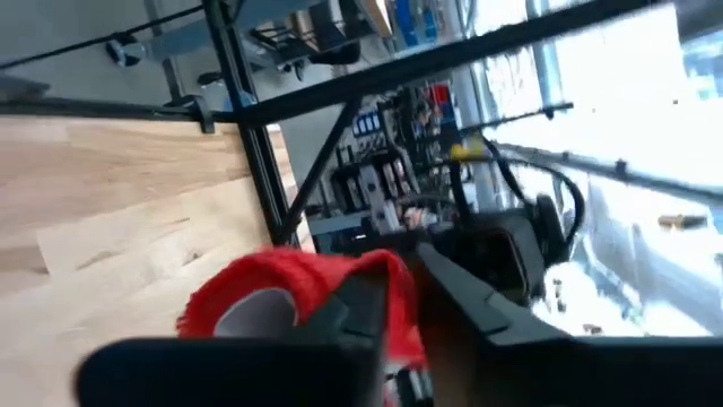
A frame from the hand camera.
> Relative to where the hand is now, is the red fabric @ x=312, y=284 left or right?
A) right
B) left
B
